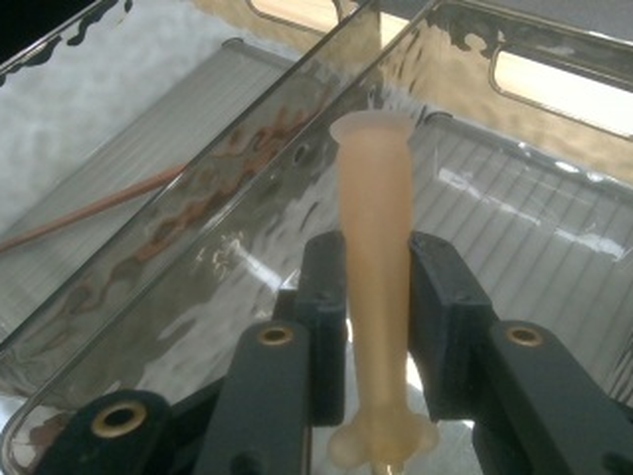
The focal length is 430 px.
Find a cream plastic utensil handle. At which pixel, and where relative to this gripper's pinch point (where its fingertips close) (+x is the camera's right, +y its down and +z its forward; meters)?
[372,216], offset (-0.004, -0.011, -0.030)

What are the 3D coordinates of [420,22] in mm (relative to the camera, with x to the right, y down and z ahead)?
(51, -106, 210)

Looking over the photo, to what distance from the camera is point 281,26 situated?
31.2 centimetres

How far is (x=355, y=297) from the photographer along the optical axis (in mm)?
85

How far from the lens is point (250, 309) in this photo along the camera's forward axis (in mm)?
215

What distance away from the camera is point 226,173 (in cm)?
19.3

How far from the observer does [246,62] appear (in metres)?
0.335

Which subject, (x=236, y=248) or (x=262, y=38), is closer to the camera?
(x=236, y=248)

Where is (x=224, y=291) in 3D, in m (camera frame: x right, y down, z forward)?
(-0.040, 0.024, 0.190)

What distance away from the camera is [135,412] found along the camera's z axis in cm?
5.9

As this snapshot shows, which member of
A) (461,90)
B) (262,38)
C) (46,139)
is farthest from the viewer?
(262,38)

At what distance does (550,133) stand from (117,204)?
0.262m

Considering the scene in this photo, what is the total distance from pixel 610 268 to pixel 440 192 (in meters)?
0.093

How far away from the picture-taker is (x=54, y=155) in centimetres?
28.8

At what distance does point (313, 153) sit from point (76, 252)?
16.6 cm

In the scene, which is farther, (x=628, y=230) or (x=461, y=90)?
(x=461, y=90)

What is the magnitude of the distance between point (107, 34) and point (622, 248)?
12.78 inches

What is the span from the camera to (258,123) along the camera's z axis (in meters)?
0.197
